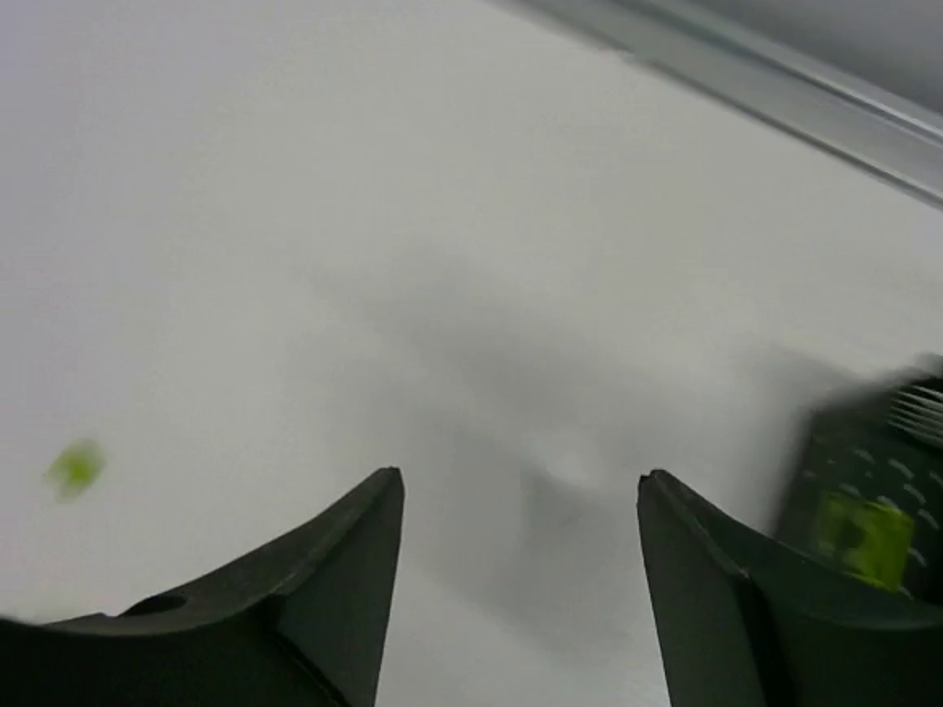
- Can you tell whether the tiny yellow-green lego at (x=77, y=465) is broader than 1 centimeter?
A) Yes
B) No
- A
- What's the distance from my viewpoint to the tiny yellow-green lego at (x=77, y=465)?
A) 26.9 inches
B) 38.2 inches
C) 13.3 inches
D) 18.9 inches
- C
